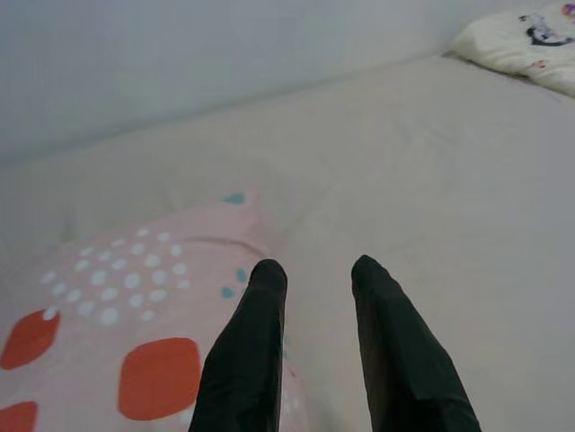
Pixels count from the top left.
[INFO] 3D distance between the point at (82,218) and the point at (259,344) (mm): 590
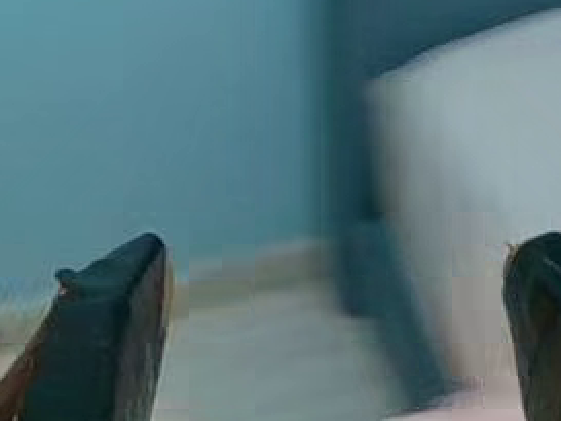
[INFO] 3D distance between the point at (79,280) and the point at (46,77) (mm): 754
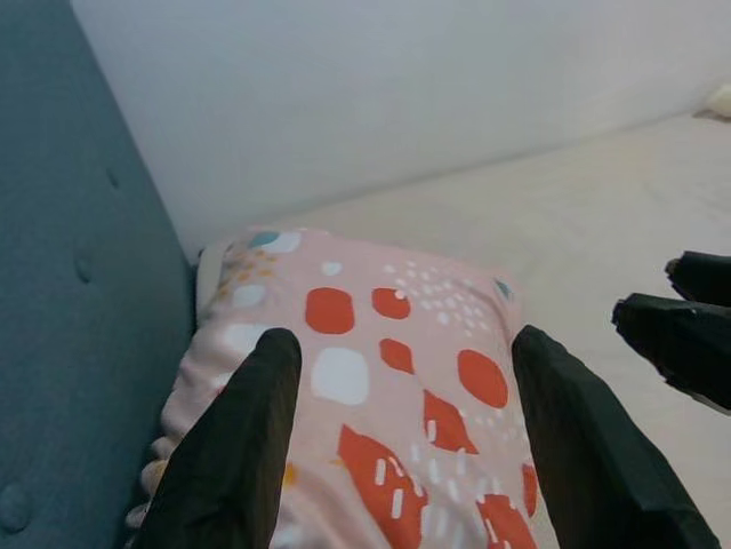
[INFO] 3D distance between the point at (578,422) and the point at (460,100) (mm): 908
